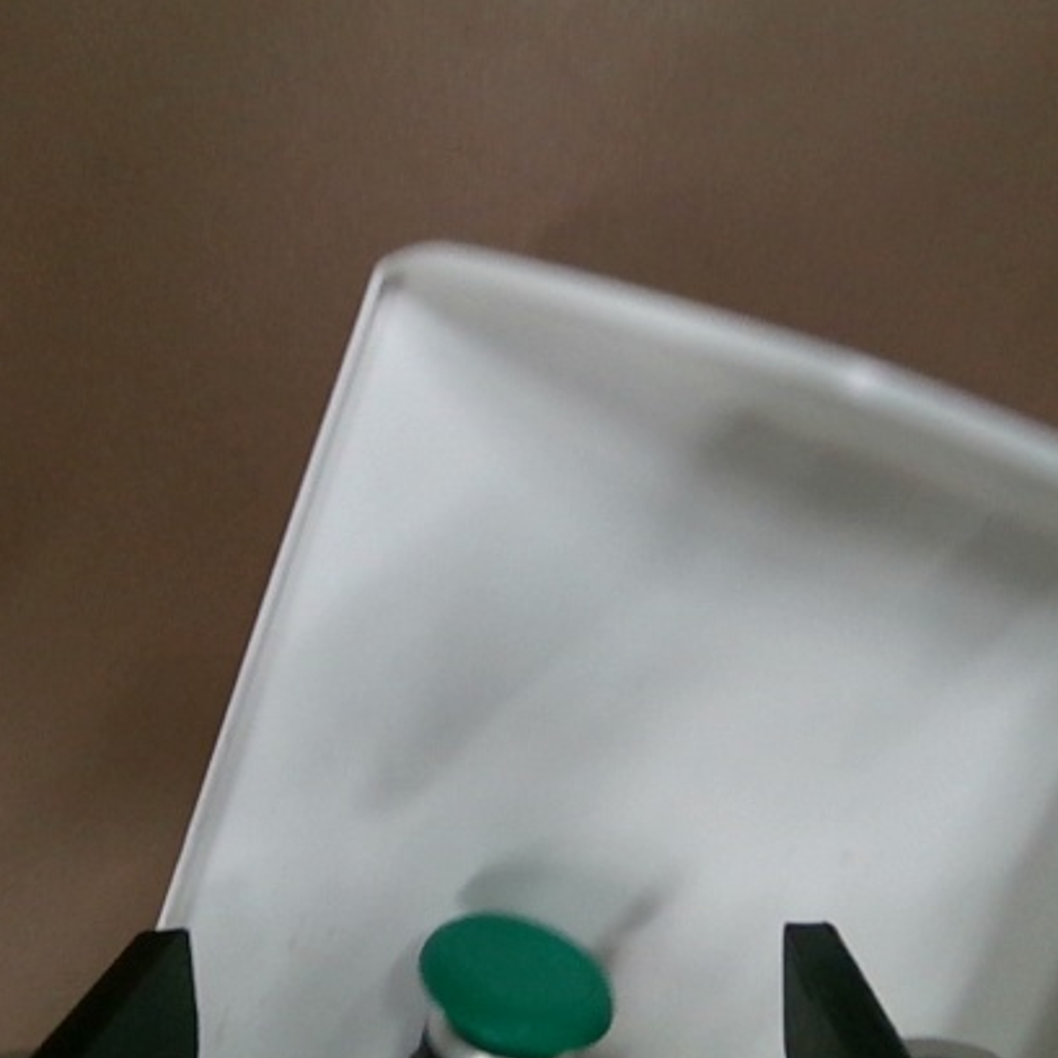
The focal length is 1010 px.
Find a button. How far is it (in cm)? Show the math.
Location: (518, 984)
Endpoints: (424, 944), (605, 1034)
Apparent size = √((605 − 424)² + (1034 − 944)²) = 202 px
Actual size ≈ 3.9 cm
Depth = focal length × actual size / apparent size = 1010 × 3.9 / 202 = 19.5 cm
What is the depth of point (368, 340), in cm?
19.2
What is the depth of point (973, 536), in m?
0.215
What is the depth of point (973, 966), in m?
0.232
